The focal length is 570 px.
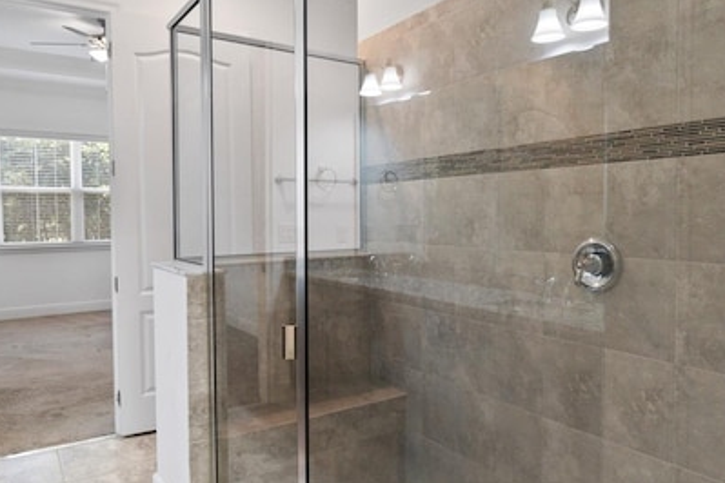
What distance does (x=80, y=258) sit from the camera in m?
6.80

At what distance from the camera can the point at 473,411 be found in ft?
6.93

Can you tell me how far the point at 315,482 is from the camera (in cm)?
178

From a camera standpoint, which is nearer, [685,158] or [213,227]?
[685,158]

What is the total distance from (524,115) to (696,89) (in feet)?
1.71

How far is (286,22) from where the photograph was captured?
184cm

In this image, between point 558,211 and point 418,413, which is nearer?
point 558,211

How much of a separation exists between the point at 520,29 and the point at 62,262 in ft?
20.8

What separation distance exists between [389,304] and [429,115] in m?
0.77

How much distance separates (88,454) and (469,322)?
2.16 metres

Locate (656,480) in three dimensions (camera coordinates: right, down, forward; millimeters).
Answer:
(809, 660, 1602)

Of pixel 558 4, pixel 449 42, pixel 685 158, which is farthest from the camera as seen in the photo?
pixel 449 42

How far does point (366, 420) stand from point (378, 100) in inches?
50.3

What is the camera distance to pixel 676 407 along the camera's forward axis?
5.09 feet

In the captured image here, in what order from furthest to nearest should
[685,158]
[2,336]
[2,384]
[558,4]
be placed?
[2,336] > [2,384] > [558,4] > [685,158]

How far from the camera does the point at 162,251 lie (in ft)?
10.6

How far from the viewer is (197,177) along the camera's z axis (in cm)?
250

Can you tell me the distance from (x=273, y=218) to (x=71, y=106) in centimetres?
570

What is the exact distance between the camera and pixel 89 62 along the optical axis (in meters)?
5.79

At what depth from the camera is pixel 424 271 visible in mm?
2287

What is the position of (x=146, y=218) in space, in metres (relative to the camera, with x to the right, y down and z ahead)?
(-1.21, -0.13, 3.14)

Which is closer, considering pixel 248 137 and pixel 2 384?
pixel 248 137

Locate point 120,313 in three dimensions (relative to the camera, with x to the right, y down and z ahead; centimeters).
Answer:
(-134, 40, 310)
